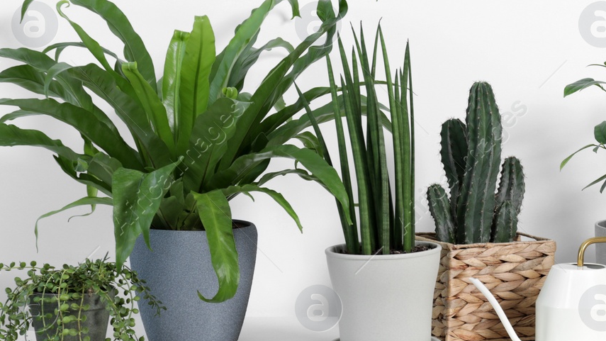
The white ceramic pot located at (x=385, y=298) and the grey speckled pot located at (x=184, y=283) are 1 ft apart.
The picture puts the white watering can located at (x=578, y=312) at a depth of 5 ft.
